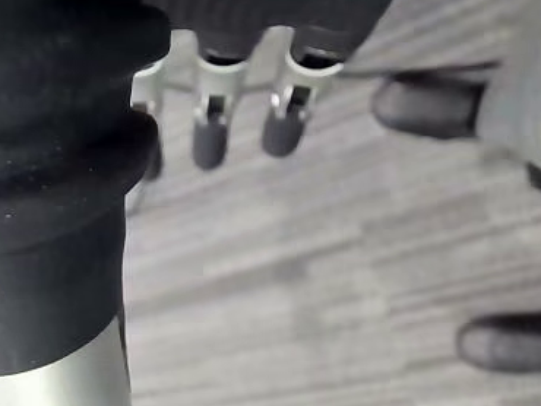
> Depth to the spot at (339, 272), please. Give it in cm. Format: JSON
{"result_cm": 61.3}
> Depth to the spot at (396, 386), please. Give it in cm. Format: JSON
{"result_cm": 59.9}
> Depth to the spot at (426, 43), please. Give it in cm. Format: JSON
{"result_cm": 58.0}
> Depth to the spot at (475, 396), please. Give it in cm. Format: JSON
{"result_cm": 57.8}
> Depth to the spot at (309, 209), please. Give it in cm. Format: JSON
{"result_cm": 62.0}
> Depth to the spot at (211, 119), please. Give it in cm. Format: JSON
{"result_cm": 17.7}
